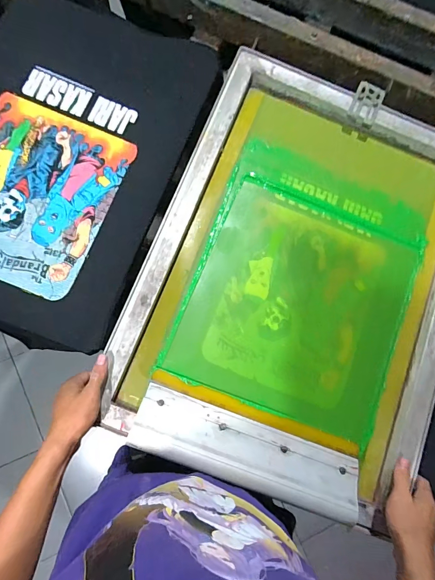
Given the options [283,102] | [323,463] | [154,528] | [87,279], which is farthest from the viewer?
[283,102]

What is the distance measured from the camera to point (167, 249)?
0.56 metres

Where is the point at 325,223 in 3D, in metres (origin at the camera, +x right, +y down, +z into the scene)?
(0.192, -0.110, 0.648)

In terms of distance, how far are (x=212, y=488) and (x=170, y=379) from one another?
0.575ft

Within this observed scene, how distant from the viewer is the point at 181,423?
458 millimetres

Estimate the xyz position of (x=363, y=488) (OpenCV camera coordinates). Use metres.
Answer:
(0.242, 0.334, 0.521)

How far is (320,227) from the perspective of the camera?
2.110ft

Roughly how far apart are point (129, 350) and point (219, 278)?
0.20m

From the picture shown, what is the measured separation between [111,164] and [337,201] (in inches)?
16.37

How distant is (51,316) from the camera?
535 mm

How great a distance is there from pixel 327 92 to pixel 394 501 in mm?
700

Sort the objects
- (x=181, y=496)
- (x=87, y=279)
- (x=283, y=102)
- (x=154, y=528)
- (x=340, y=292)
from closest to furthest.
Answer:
(x=154, y=528), (x=181, y=496), (x=87, y=279), (x=340, y=292), (x=283, y=102)

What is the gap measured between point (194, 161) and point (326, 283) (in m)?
0.31

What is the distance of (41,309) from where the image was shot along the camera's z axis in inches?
21.05

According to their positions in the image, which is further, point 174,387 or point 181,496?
point 174,387

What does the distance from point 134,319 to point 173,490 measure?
0.26 meters

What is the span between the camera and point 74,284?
549mm

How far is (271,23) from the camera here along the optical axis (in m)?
0.71

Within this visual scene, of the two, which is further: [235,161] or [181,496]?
[235,161]

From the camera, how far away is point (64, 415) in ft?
1.31

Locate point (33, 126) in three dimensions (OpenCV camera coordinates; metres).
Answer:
(-0.328, -0.278, 0.623)

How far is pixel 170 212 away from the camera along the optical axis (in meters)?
0.58

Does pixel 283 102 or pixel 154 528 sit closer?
pixel 154 528
